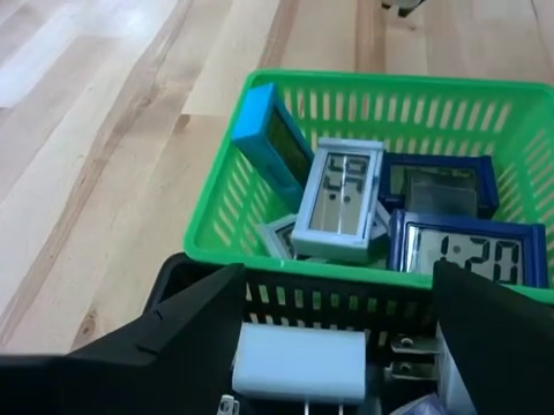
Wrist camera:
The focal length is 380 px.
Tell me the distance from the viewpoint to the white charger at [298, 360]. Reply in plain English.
It's roughly 129 millimeters from the lens.
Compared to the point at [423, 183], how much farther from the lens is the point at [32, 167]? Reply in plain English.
About 84 millimeters.
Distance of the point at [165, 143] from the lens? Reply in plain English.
257 millimeters.
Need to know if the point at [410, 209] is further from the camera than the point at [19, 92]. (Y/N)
N
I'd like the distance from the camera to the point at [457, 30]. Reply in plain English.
The camera is 296 millimeters from the point at [457, 30].
